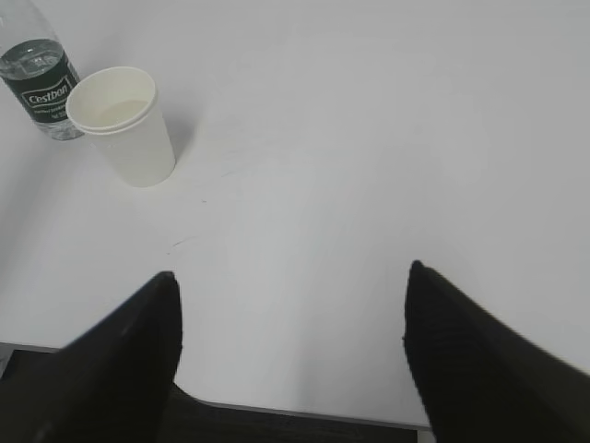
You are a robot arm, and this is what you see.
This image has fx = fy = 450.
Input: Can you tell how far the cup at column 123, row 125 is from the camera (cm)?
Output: The depth is 35.4 centimetres.
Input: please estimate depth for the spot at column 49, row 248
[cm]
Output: 39.2 centimetres, roughly.
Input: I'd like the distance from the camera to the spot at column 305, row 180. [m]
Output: Depth: 0.420 metres.
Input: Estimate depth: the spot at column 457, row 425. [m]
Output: 0.091 metres, roughly.
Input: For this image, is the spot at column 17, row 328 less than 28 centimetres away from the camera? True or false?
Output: false
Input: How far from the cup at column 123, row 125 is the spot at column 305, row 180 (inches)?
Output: ~6.4 inches
